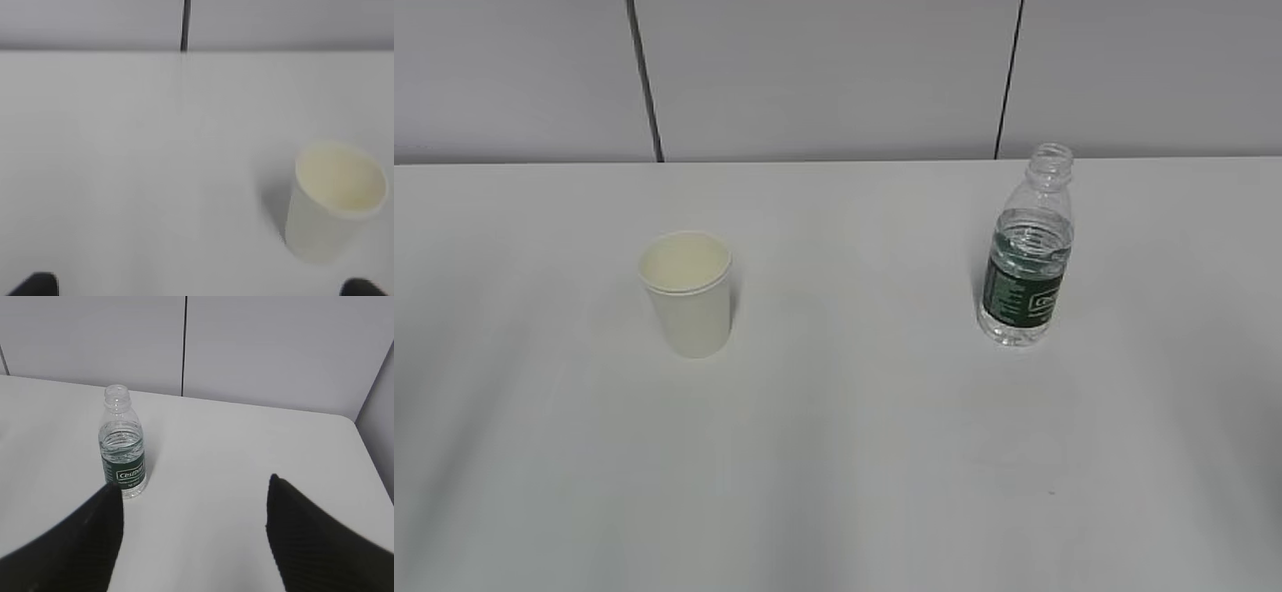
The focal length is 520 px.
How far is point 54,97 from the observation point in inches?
22.17

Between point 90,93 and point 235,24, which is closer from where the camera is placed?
point 90,93

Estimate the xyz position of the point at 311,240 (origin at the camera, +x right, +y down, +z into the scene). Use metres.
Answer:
(0.091, 0.074, 0.410)

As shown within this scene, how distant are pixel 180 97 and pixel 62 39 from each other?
0.576 ft

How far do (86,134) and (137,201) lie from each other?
0.103 metres

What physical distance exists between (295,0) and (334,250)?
1.133ft

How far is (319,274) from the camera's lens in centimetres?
43.1

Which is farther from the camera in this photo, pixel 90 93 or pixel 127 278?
pixel 90 93

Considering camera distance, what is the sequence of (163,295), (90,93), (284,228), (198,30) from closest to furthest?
(163,295)
(284,228)
(90,93)
(198,30)

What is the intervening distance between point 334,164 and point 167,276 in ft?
0.542

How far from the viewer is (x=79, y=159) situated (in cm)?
50.1

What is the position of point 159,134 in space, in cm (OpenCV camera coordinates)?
(-3.9, -1.4, 53.6)

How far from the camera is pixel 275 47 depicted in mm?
686

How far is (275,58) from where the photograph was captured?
2.138ft

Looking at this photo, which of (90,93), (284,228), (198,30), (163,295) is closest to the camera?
(163,295)

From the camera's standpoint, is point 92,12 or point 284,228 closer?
point 284,228

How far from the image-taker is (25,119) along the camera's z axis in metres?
0.534

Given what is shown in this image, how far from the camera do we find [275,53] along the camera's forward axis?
2.172ft

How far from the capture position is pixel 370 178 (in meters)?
0.415

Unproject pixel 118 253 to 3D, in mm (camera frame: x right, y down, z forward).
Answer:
(-65, 88, 428)

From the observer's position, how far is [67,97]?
1.854 ft

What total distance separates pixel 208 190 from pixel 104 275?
12.9 centimetres

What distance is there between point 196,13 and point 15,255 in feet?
1.186
